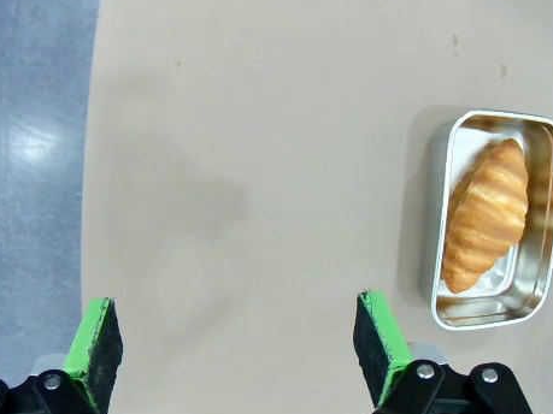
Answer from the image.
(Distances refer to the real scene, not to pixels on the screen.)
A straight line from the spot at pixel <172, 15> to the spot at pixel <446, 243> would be 31 centimetres long.
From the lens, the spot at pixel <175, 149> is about 36 centimetres away.
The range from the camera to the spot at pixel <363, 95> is 36 centimetres.
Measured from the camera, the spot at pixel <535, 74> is 37 centimetres away.
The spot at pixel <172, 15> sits 34 centimetres from the camera.
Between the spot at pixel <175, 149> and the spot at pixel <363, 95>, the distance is 17 centimetres.
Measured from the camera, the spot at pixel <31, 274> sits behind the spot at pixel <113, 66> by 90 centimetres.
